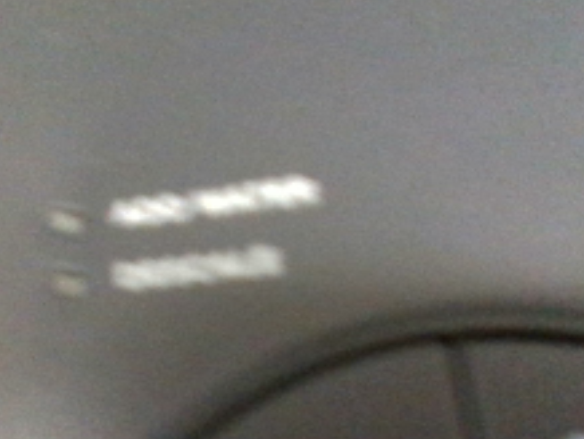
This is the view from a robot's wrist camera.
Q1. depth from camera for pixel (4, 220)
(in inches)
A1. 2.4 in

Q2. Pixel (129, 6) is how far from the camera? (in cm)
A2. 6.6 cm

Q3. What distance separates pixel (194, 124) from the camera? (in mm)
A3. 62 mm

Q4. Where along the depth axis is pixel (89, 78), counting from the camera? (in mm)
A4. 64 mm

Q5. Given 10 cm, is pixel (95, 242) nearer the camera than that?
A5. yes

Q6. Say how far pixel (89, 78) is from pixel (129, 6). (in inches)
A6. 0.3 in

